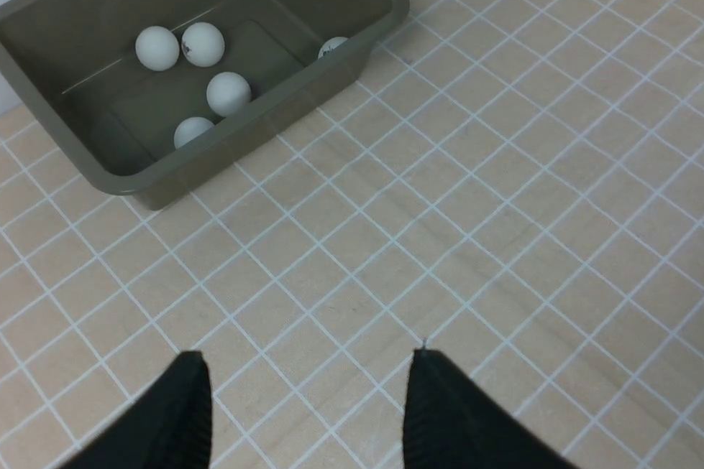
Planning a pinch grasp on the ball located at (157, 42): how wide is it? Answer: Probably around 3.9 centimeters.
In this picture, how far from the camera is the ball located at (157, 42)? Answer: Close to 60.2 centimeters.
